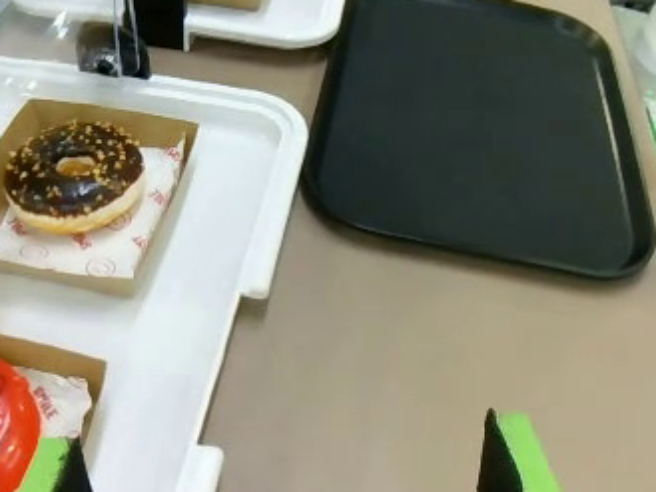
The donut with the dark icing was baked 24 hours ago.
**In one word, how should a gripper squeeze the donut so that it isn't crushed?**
Gently

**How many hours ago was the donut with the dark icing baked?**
It was baked 24 hours ago.

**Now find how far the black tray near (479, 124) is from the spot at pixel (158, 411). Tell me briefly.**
About 34.5 cm, straight-line.

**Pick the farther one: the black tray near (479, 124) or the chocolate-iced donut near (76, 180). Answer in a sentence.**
The black tray is further.

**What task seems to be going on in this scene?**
A gripper seems to be handling donuts served in small cardboard trays.

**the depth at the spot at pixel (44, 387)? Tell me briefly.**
Looks like 36.0 cm.

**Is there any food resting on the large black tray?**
No, the black tray is empty.

